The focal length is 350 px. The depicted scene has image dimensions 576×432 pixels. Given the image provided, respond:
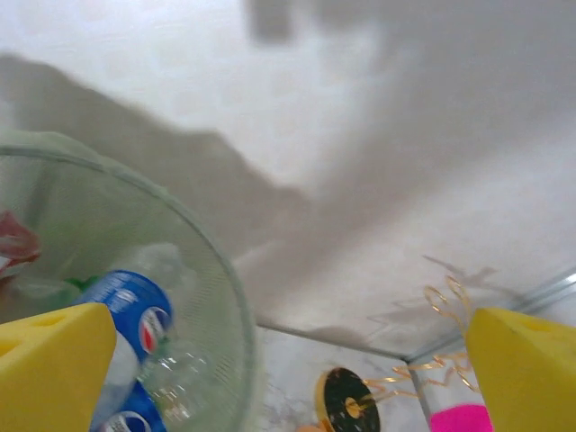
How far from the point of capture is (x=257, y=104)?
0.345 meters

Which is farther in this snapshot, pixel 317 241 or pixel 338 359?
pixel 338 359

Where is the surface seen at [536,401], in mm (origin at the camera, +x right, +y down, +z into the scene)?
(50, 37, 70)

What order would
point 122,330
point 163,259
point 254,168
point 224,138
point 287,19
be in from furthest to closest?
point 254,168
point 224,138
point 287,19
point 163,259
point 122,330

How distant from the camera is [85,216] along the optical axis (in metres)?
0.300

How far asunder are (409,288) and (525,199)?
25.3 cm

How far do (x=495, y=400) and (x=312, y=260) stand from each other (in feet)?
1.547

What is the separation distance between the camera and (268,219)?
1.539 ft

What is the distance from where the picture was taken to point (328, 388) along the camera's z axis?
65.6cm

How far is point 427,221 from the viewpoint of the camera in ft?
1.702

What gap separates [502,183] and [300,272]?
320 millimetres

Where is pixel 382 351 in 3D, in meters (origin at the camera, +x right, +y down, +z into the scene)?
(0.239, 0.344, 0.882)

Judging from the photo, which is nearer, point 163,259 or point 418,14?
point 163,259

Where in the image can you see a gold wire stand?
(349,401)

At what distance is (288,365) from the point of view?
25.81 inches

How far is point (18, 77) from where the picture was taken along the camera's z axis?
300 mm

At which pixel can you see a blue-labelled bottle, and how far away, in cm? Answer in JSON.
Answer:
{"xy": [135, 315], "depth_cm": 21.0}

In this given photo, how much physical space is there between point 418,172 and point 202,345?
321 mm

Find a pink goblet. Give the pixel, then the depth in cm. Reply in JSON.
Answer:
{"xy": [463, 418], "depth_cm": 55.6}

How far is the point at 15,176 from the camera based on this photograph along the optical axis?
25.3 cm
